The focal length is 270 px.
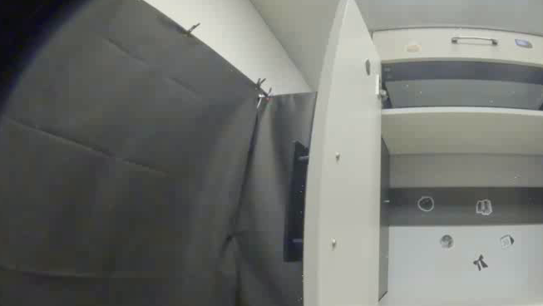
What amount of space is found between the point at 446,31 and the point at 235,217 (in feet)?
3.628

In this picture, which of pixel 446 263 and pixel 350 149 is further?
pixel 446 263

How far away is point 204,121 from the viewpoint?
3.922 ft

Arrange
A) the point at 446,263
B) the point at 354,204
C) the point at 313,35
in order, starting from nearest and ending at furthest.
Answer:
the point at 354,204 → the point at 446,263 → the point at 313,35

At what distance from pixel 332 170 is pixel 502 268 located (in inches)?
22.34

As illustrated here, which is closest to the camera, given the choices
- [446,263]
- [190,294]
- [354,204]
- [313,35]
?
[354,204]

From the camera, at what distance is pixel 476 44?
1.754 feet

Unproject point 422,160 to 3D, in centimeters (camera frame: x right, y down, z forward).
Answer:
(43.0, 0.9, 68.5)

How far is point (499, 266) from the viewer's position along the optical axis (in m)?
0.408

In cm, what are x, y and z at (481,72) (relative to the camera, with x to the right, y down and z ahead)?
(52.8, -30.0, 54.1)

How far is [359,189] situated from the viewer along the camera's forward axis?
36.4 cm

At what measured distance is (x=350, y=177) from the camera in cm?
33.3

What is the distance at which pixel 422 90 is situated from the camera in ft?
2.353

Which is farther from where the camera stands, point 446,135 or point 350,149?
point 446,135

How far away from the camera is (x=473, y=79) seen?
0.579 meters

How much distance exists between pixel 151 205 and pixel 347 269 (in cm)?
81.0

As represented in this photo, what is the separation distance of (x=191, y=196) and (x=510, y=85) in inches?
46.52

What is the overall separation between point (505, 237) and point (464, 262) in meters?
0.136

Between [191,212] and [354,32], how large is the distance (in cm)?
88.4

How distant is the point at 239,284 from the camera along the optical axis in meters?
0.940

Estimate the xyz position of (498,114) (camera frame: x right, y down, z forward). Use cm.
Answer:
(47.8, -13.6, 43.2)

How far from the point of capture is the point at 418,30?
0.667 meters

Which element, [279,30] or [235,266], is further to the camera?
[279,30]
